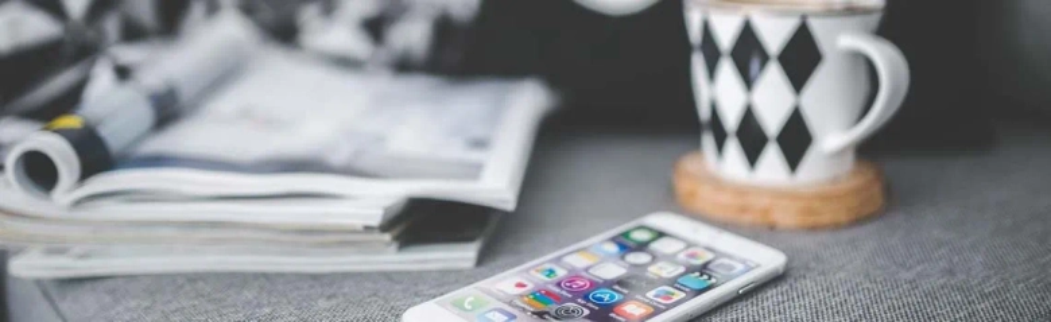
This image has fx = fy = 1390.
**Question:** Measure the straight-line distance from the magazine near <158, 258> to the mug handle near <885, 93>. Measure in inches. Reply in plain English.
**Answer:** Around 14.2 inches.

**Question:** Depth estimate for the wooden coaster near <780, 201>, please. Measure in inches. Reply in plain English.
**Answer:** The depth is 27.6 inches.

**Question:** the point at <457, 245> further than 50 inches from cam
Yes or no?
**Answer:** No

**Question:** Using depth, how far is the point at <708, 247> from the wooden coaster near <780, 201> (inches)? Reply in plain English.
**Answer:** 2.4 inches

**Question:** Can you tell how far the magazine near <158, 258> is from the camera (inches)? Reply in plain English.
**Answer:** I'd estimate 26.3 inches.

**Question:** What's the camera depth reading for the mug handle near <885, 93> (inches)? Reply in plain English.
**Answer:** I'd estimate 26.6 inches.

